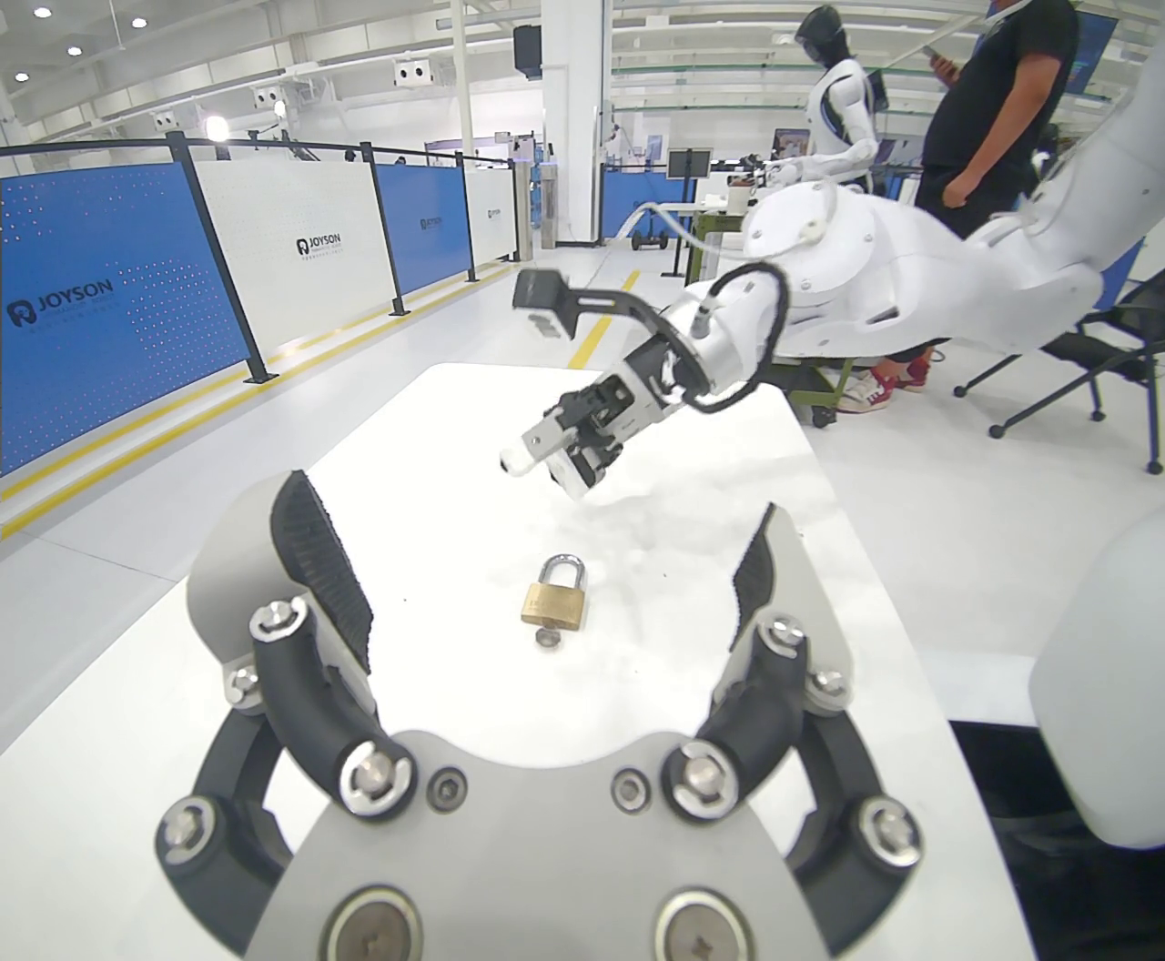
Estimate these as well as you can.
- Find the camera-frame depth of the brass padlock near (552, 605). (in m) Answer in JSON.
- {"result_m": 0.329}
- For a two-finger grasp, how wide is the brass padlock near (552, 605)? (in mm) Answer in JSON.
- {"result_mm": 43}
